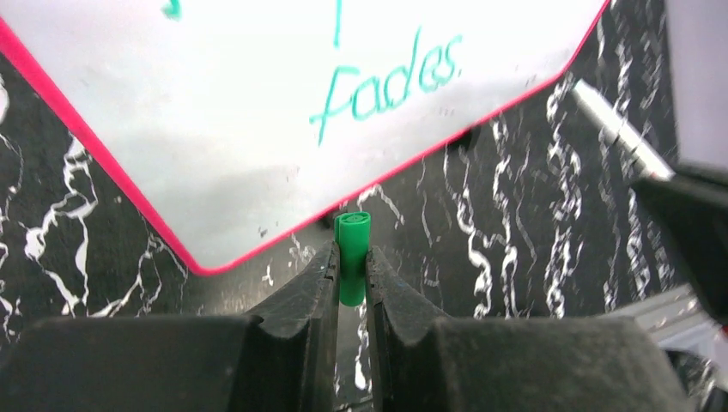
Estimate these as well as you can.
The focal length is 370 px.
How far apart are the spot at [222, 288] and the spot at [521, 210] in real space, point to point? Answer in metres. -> 0.320 metres
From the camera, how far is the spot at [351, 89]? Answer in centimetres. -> 21.2 centimetres
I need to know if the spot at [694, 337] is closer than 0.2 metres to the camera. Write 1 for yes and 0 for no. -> 0
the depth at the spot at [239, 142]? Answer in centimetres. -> 18.9 centimetres
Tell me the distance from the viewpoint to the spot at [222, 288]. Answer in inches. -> 11.6 inches
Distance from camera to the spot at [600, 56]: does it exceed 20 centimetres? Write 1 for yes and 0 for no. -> 1
